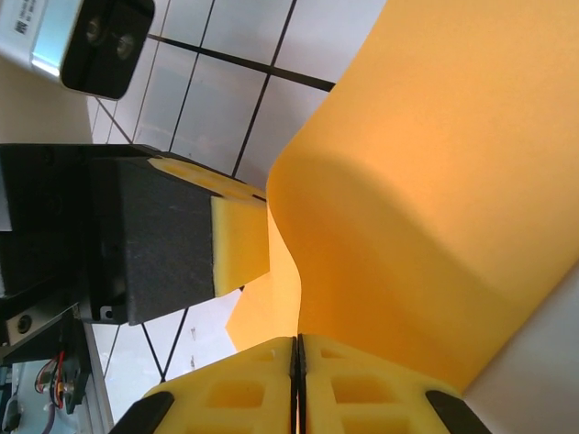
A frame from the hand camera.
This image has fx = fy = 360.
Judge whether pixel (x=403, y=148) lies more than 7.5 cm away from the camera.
yes
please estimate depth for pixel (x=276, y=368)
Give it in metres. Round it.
0.07
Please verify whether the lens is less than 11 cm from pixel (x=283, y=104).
no
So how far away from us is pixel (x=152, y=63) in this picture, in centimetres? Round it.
33
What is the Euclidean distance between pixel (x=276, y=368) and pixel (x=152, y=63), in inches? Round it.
13
